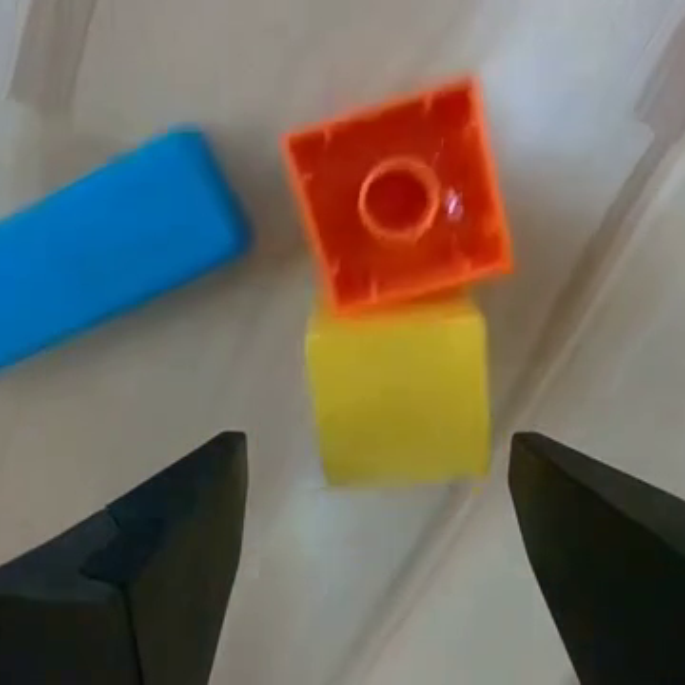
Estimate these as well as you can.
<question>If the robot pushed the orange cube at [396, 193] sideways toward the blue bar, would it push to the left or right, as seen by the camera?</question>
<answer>left</answer>
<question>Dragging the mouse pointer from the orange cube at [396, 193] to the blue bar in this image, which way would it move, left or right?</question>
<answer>left</answer>
